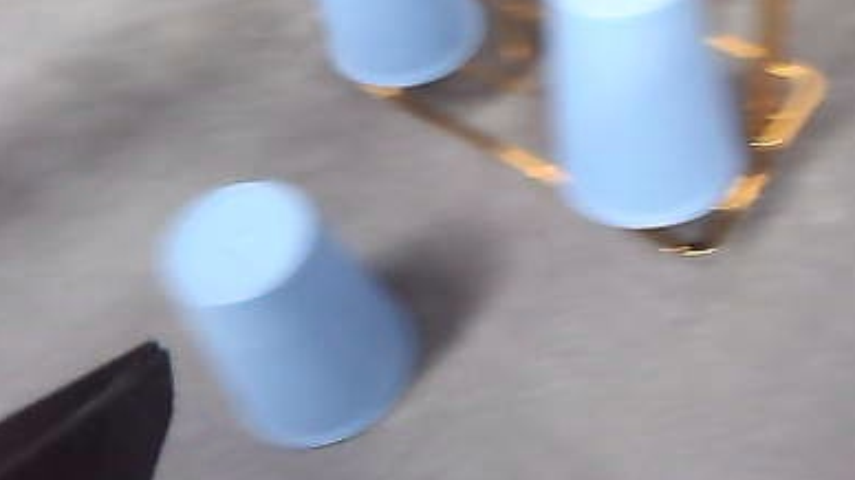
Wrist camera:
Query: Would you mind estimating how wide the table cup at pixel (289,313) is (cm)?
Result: Looks like 7.6 centimeters.
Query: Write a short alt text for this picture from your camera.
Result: Upside-down light blue cups and a gold-coloured wire rack on a grey surface.
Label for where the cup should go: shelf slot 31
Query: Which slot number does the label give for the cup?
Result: Slot 31
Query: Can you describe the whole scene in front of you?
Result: Three light blue cups are in view on a grey surface, and the one nearest the dark gripper finger stands upside down by itself. The other two are by a gold-coloured wire frame near the top of the view. The picture is quite blurry.
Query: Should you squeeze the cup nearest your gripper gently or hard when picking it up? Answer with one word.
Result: Gently
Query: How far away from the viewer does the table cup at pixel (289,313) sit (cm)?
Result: Approximately 37.9 centimeters.
